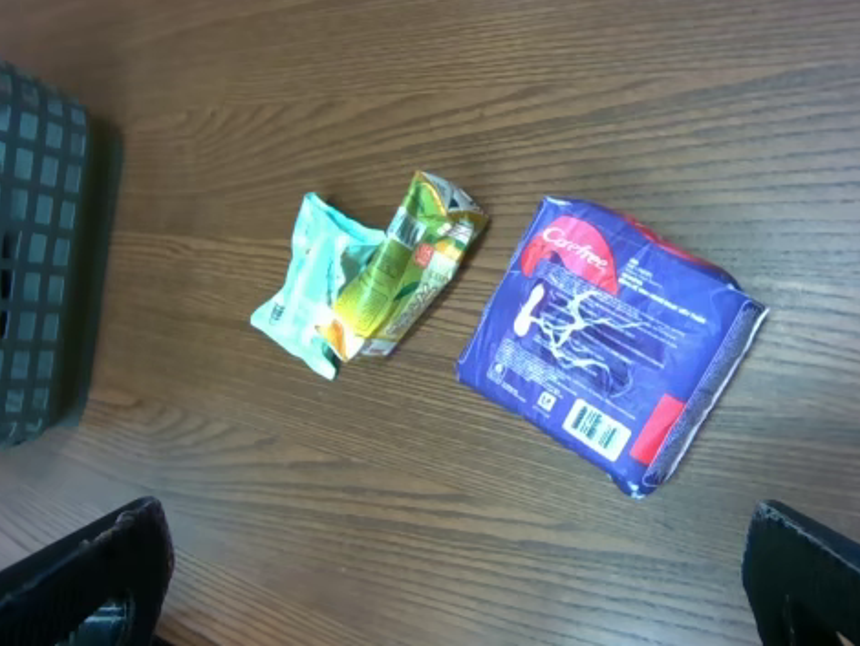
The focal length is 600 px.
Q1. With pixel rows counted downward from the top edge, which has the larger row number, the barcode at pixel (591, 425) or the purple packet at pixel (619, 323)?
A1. the barcode

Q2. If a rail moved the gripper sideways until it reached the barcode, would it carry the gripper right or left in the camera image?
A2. right

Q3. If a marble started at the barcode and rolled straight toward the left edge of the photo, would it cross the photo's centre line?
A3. yes

